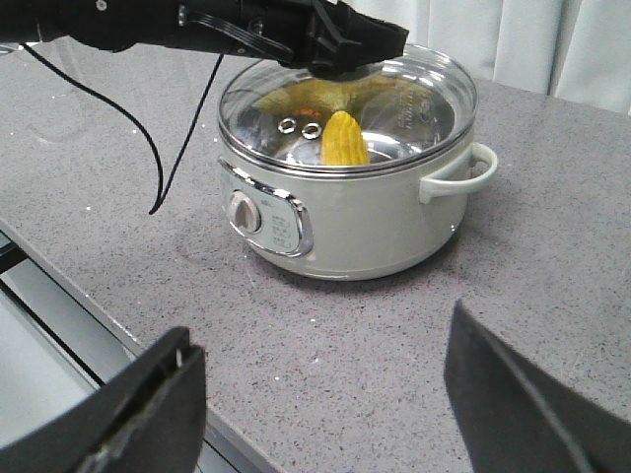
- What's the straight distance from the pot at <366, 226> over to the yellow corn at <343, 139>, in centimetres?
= 13.1
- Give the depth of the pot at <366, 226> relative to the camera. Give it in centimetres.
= 39.4
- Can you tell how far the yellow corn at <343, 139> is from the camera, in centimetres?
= 49.0
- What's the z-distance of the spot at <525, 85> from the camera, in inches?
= 28.4
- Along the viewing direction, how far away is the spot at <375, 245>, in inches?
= 16.1
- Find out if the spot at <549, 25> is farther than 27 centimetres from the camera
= Yes.
